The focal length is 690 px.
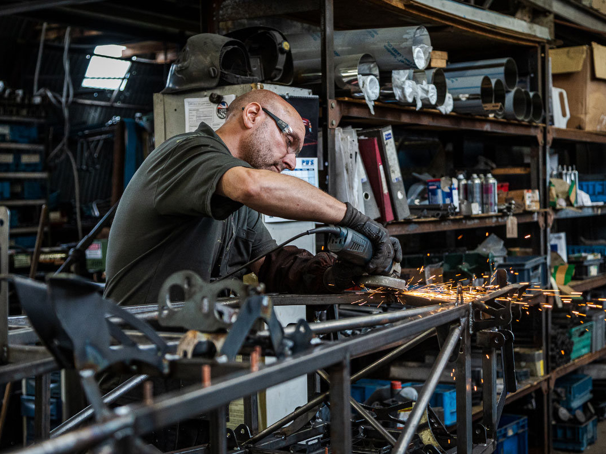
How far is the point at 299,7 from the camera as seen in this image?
140 inches

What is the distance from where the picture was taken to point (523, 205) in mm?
5137

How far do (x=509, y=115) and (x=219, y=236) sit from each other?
109 inches

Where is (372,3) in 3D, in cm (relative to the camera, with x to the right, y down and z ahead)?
(37, -119, 367)

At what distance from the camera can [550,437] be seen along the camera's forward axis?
5.40 meters

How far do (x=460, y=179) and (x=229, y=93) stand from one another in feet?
6.92

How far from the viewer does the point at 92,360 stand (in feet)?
4.24

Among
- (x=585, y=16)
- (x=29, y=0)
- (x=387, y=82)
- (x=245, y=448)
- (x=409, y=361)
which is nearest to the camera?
(x=245, y=448)

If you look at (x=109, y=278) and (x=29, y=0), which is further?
(x=29, y=0)

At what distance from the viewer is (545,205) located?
550cm

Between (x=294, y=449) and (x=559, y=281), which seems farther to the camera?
(x=559, y=281)

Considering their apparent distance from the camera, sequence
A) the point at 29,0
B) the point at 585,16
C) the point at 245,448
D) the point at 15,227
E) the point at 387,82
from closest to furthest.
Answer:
the point at 245,448
the point at 387,82
the point at 29,0
the point at 585,16
the point at 15,227

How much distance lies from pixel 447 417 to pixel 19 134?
6912mm

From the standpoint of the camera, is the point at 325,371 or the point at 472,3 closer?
the point at 325,371

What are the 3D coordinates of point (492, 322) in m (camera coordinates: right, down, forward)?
(0.68, 0.34, 2.47)

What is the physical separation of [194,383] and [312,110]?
1.40 metres

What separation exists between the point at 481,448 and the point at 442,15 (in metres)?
2.65

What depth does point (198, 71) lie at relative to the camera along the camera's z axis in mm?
3227

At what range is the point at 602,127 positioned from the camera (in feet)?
21.3

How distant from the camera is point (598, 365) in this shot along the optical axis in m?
6.52

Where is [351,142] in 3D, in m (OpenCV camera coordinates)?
(0.25, -0.43, 3.53)

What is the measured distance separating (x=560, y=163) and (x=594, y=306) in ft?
6.99

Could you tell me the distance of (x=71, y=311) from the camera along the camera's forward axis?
1.27m
